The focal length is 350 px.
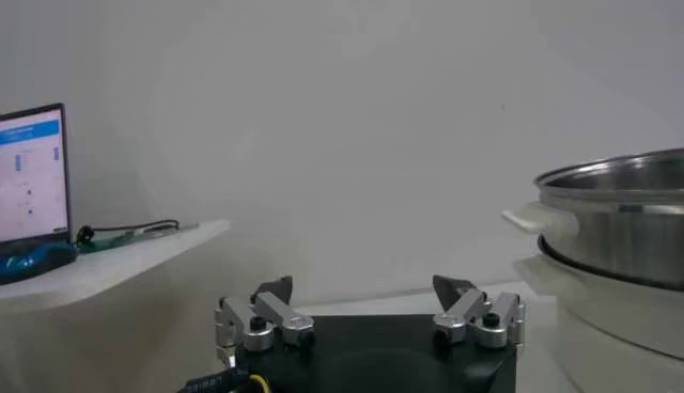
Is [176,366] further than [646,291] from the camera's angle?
Yes

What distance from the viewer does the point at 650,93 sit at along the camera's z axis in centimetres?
59.5

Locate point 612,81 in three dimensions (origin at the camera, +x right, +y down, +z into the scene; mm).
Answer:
(463, -204, 601)

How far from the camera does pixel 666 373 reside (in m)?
0.267

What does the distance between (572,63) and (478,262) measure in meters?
0.391

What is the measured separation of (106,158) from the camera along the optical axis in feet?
2.522

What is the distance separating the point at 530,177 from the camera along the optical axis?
64.3 centimetres

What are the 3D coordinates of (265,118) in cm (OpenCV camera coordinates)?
(-16.0, -16.4, 70.2)

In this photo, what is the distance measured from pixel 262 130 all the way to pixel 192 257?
321mm

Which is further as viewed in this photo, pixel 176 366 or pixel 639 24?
pixel 176 366

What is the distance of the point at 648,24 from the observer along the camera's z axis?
582 mm

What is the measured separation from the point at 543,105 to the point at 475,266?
1.051ft

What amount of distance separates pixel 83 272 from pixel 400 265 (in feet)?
1.682

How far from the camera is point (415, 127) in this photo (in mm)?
661

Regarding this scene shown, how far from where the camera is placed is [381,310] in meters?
0.640

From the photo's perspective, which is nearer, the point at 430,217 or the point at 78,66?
the point at 430,217

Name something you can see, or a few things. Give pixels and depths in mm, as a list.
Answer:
- steamer (625,218): 266 mm
- laptop (32,172): 625 mm

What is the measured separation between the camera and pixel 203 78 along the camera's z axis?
711mm
